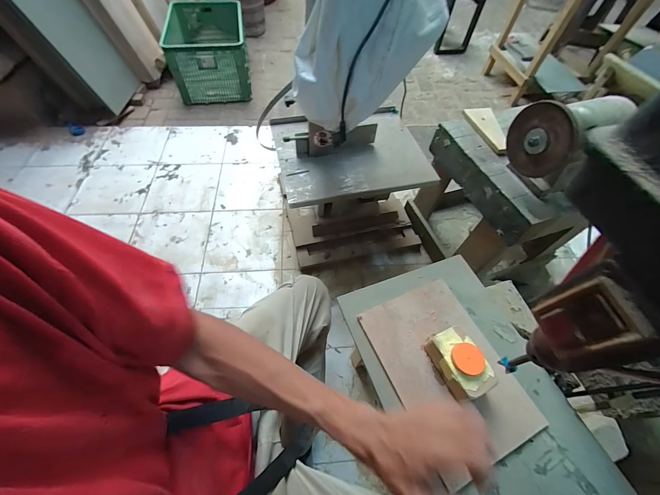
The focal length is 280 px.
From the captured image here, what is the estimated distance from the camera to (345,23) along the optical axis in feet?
1.780

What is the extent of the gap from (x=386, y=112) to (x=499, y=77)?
142.5 centimetres

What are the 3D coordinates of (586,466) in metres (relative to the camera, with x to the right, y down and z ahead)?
(0.314, 0.268, 0.349)

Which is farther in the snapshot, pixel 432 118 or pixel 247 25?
pixel 247 25

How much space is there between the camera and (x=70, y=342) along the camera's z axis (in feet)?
0.643

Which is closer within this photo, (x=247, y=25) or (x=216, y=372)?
(x=216, y=372)

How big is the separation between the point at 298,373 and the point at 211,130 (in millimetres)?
1560

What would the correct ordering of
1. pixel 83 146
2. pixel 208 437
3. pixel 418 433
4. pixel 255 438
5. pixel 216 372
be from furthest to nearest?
1. pixel 83 146
2. pixel 255 438
3. pixel 208 437
4. pixel 216 372
5. pixel 418 433

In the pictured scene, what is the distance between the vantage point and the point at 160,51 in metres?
1.728

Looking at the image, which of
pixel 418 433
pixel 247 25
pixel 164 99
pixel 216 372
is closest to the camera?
pixel 418 433

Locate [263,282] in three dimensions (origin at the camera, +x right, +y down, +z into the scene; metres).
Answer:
(-0.241, 0.128, 1.038)

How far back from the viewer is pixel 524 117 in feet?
2.079

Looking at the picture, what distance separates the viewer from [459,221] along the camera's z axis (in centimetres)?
123.5

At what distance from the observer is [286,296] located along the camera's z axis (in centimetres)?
62.8

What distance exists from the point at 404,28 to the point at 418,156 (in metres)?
0.404

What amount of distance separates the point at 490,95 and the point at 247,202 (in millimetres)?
1721

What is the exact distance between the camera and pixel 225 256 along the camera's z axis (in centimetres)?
109.7

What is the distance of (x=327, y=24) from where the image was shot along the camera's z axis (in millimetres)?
555

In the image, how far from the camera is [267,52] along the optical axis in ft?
7.139

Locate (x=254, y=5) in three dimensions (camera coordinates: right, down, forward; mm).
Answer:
(-544, -1741, 2048)

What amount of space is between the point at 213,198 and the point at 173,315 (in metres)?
1.081

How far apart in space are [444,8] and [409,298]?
57.3 centimetres

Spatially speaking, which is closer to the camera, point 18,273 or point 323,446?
point 18,273
